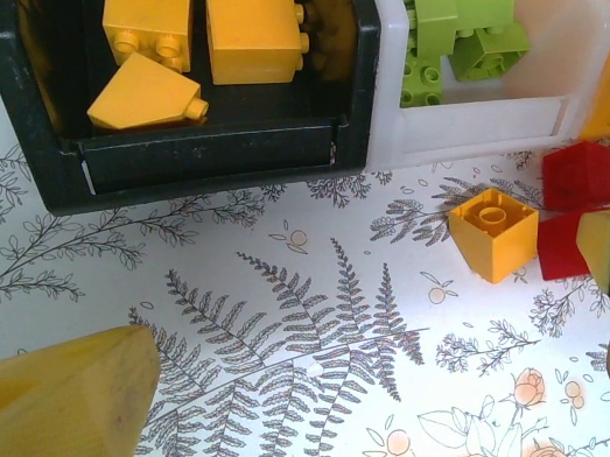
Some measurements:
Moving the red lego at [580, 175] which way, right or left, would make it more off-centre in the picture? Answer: right
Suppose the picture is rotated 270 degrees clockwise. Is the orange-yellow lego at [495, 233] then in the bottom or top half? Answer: top
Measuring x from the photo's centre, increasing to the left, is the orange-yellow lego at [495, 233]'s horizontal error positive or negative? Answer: negative
